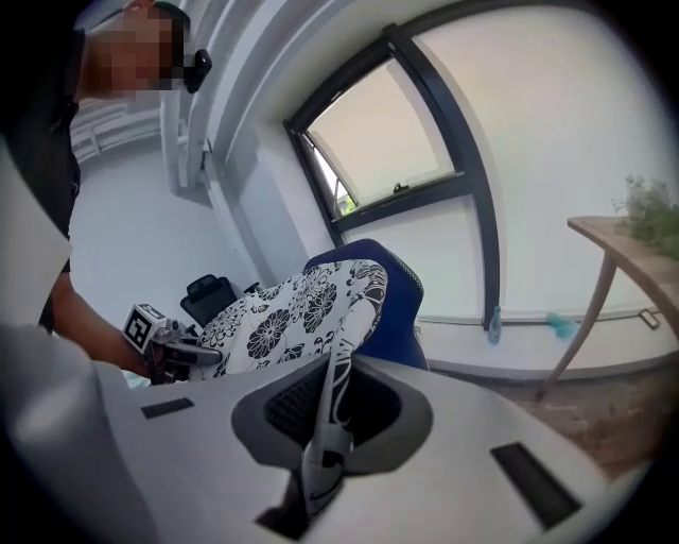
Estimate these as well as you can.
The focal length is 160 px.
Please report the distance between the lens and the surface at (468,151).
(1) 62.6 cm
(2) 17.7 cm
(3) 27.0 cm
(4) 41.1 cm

4

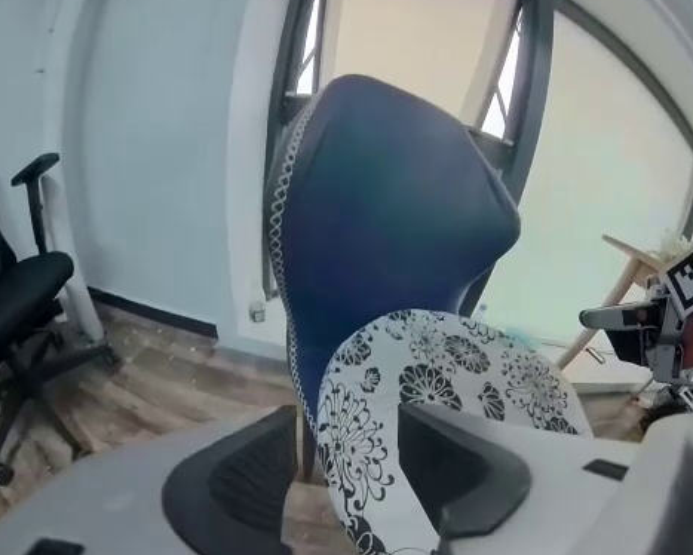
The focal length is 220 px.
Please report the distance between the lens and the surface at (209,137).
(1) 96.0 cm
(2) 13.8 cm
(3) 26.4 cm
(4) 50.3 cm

4

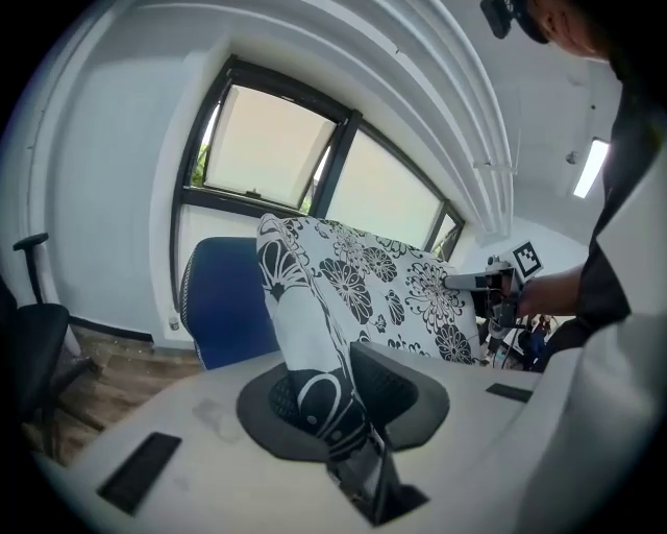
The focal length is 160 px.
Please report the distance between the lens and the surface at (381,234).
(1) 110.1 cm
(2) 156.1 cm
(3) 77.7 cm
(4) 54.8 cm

1

